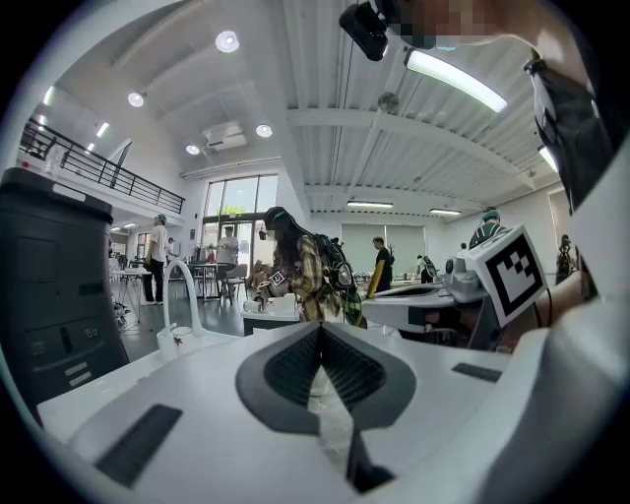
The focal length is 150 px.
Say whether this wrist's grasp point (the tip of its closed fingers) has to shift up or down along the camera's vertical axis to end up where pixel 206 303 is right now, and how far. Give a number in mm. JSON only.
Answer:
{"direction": "down", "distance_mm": 949}

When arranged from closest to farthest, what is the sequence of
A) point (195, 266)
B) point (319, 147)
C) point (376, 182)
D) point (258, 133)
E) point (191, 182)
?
point (319, 147), point (195, 266), point (376, 182), point (258, 133), point (191, 182)

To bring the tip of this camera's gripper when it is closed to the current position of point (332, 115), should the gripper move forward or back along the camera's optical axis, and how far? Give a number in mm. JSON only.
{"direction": "forward", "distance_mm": 1191}

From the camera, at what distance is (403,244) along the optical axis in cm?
484.3

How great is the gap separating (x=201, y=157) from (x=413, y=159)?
23.220ft

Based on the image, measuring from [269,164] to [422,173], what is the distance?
4980 millimetres

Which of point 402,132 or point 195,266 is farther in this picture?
point 195,266

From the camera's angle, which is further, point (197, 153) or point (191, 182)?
point (191, 182)

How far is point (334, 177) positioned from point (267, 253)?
11.634 ft

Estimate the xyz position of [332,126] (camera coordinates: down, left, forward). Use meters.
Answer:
(-1.631, -0.178, 1.614)

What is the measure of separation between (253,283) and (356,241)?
3.629 meters

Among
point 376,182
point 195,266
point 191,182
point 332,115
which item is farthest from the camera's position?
point 191,182

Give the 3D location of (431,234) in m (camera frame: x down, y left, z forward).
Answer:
(-0.595, -4.221, 4.776)

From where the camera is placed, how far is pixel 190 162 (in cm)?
440.2

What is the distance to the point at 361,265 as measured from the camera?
15.098 ft

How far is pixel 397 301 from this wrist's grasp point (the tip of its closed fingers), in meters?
0.077

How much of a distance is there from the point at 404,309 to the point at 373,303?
3.5 centimetres

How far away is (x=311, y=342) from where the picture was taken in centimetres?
8.6

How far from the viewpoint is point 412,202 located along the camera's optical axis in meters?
3.587

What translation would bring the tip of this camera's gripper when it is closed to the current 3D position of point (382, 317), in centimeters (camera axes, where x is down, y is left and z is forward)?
(2.0, -6.2, 3.8)

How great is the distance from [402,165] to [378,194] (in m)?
1.056

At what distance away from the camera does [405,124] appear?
4.255 feet

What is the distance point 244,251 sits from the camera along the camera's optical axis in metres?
5.093

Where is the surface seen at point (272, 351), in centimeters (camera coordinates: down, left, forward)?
(4.9, 2.2, 6.2)

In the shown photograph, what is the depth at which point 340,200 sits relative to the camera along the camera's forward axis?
149.58 inches

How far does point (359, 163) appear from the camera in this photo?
2304mm
